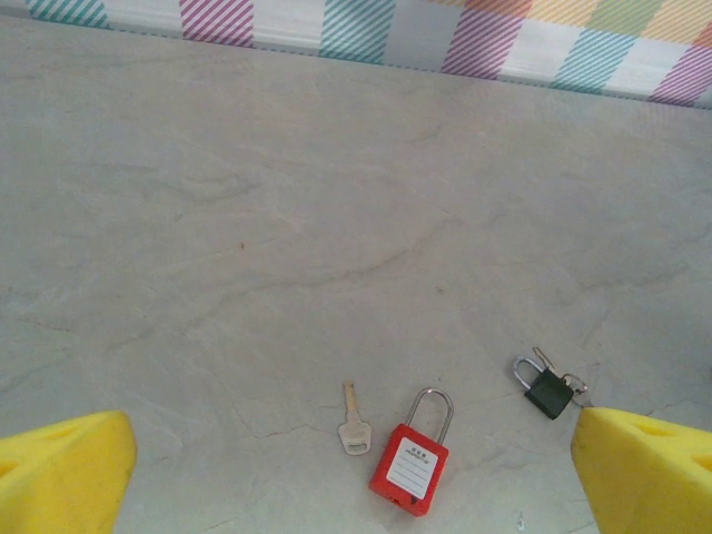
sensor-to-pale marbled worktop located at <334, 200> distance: 17 in
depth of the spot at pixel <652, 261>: 18 in
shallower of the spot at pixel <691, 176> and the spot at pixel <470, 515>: the spot at pixel <470, 515>
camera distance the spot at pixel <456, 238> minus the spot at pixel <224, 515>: 6 in
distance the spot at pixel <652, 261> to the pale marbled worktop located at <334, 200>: 14 in
